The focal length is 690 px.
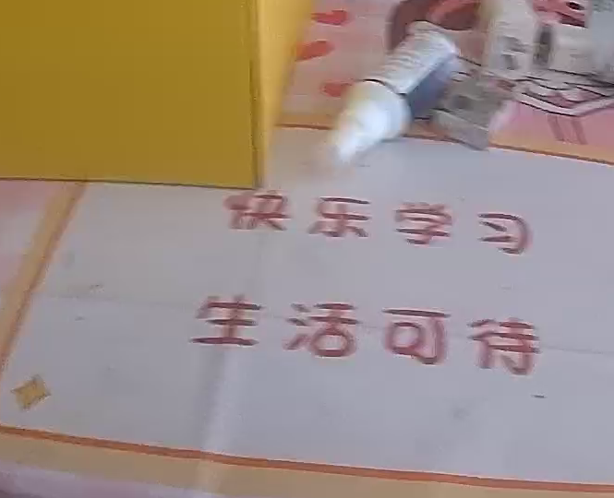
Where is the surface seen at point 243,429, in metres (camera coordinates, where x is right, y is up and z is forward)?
(-0.023, -0.064, 0.239)

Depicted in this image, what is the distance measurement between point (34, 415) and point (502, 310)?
0.192 metres

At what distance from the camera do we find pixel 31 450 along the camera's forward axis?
0.232m

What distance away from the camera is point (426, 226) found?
1.016 feet

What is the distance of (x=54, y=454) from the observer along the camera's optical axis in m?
0.232

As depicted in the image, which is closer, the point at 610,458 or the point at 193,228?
the point at 610,458

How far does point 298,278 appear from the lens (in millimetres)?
288

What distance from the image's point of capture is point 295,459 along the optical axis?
0.757ft

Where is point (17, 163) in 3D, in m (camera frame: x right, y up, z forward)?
(-0.146, 0.047, 0.327)

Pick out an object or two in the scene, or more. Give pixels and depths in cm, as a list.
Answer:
- foil blister pack [472, 107]: 35.2 cm
- small white carton [510, 22]: 37.6 cm
- white bottle [390, 92]: 33.2 cm

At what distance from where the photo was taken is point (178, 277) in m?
0.289

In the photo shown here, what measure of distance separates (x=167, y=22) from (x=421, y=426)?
0.184 metres

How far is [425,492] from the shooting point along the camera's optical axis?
0.222 metres

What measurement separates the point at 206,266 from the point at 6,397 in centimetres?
10.0

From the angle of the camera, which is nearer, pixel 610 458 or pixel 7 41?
pixel 610 458

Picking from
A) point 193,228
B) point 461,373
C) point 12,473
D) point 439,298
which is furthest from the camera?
point 193,228

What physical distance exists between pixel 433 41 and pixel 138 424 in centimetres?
25.4

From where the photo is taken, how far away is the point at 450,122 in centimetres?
35.0
